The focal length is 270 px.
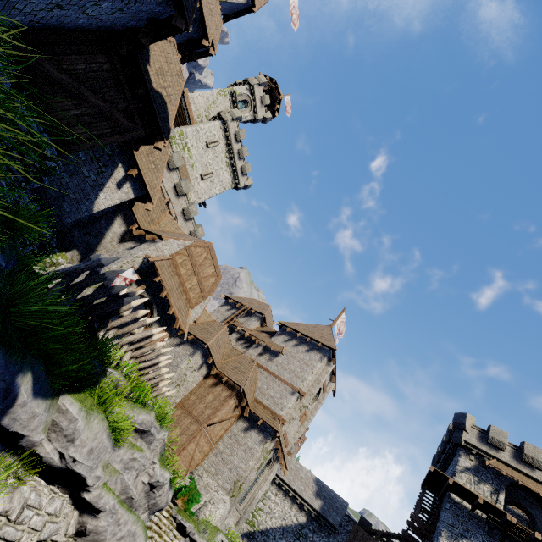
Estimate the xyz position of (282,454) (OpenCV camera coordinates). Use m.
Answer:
(0.96, 15.38, 22.73)

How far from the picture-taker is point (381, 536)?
28.3 m

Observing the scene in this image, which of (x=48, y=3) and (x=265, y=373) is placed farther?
(x=265, y=373)

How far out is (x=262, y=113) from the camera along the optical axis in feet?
157

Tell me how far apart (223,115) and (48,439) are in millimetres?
42857

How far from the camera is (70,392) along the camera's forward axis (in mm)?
6098

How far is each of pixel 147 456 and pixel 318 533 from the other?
29706 millimetres

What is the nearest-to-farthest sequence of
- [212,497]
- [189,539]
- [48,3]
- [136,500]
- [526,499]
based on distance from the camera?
[48,3], [136,500], [189,539], [212,497], [526,499]

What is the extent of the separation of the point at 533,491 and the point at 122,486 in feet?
107

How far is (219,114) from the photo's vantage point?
41312 mm

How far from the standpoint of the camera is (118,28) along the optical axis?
28.8 feet

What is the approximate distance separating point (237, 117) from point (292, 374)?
120ft

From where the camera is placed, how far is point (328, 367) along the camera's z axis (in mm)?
26109

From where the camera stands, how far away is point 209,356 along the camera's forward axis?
70.9ft

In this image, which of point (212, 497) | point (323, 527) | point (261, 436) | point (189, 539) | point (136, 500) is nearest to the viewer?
point (136, 500)

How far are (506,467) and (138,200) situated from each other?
3631 centimetres

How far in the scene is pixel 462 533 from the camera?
21219 millimetres

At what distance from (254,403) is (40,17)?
2422 cm

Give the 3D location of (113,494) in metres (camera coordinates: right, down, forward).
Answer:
(-4.29, 6.08, 7.36)

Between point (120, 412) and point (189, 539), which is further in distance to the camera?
point (189, 539)

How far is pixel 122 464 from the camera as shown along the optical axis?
26.0 ft

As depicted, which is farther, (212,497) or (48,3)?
(212,497)

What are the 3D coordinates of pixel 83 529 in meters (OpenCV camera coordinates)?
(-4.94, 6.81, 7.13)
